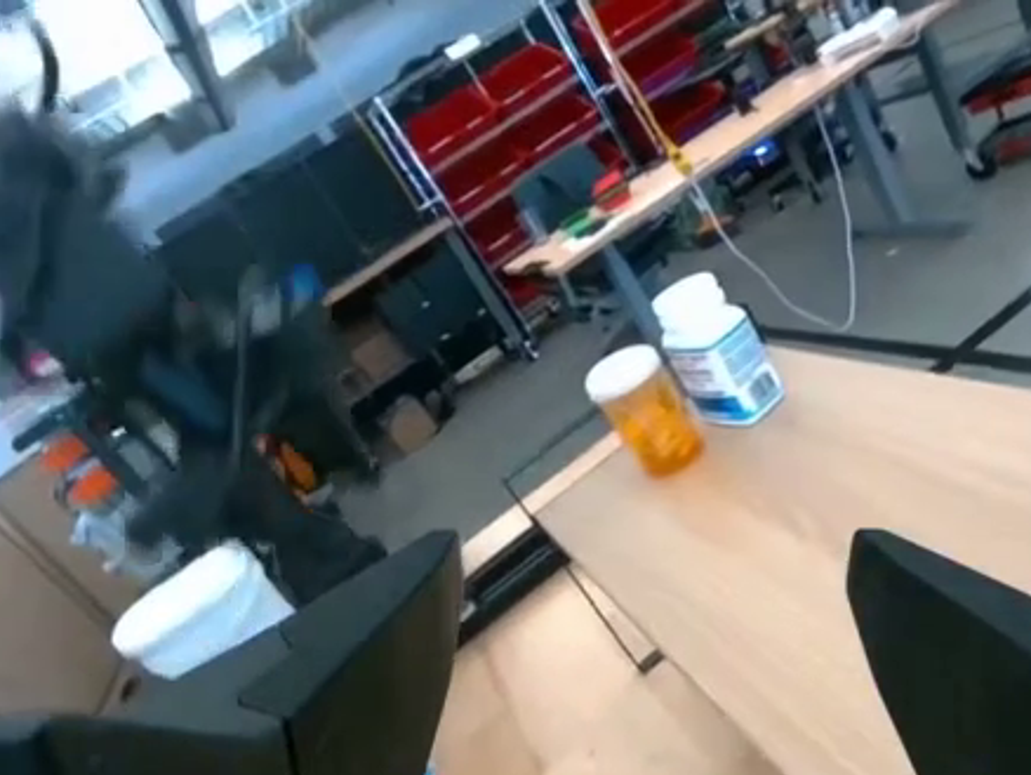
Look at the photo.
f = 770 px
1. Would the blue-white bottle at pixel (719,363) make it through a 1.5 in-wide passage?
no
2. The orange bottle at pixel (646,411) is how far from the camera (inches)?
Estimated at 17.0 in.
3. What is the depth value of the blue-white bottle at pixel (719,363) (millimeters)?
Its depth is about 429 mm.
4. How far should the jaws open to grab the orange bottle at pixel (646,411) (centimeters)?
Approximately 4.3 cm.
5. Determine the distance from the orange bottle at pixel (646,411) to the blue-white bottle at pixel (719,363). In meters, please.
0.049 m or so.
